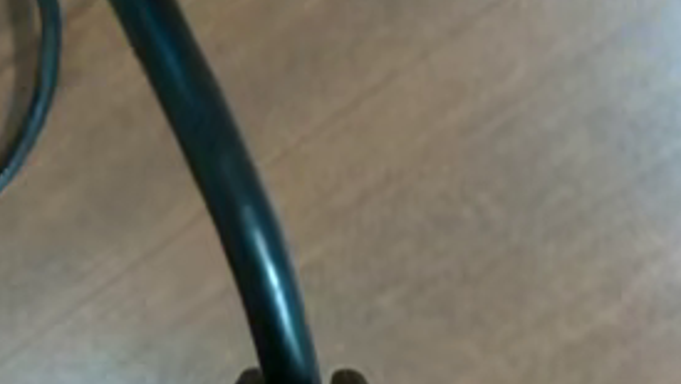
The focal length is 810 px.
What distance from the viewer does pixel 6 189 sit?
0.252 metres

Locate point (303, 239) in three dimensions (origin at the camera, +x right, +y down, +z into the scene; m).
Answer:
(-0.012, 0.015, 0.259)

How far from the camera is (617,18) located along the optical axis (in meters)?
0.228

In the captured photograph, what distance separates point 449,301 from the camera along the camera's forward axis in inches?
10.57

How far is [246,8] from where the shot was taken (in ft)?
0.743

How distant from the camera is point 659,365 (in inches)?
10.99

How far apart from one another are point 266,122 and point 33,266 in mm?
94

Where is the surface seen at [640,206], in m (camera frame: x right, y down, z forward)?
(0.092, 0.004, 0.253)

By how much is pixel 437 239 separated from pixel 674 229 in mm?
74

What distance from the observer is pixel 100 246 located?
0.261 m

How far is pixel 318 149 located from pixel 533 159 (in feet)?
0.214

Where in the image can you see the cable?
(152, 38)

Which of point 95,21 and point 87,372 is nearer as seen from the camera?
point 95,21

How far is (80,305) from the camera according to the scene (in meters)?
0.271

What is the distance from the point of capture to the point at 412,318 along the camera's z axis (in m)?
0.271

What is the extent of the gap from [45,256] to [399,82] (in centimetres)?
12.9

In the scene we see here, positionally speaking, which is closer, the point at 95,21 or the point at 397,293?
the point at 95,21

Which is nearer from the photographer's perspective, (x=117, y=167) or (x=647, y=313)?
(x=117, y=167)
